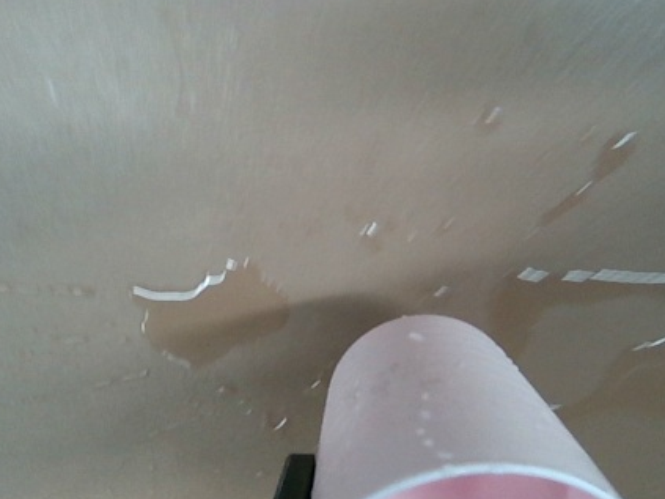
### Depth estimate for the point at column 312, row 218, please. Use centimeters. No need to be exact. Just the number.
21

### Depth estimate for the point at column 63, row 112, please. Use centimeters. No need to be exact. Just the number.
20

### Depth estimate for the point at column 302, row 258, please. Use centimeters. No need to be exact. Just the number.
22

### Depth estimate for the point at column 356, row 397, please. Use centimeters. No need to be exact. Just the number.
15

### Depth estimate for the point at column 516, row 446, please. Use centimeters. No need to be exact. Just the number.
11

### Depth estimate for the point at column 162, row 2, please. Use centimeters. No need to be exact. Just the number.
19

